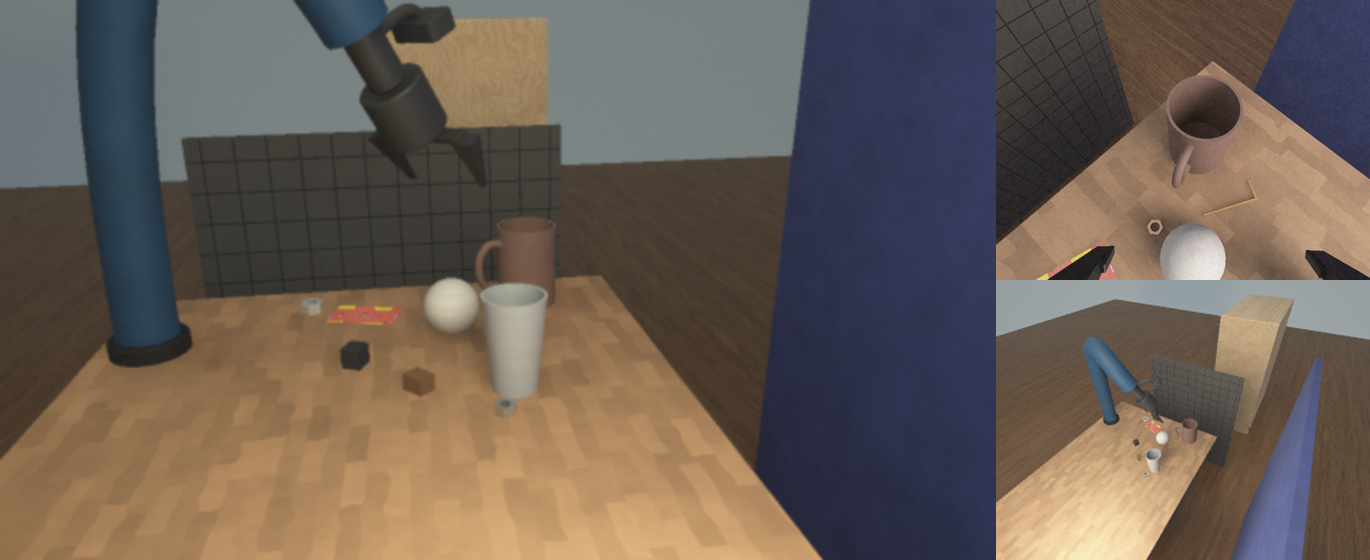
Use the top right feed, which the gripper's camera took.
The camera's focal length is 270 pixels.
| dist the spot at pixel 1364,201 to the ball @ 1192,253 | 0.237 m. |
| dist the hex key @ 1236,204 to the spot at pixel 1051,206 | 0.224 m. |
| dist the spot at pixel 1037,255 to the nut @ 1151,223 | 0.132 m. |
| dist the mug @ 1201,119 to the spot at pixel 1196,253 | 0.177 m. |
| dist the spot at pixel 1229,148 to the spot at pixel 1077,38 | 0.483 m. |
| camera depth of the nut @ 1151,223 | 0.317 m. |
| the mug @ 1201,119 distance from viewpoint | 0.369 m. |
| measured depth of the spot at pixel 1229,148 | 0.366 m. |
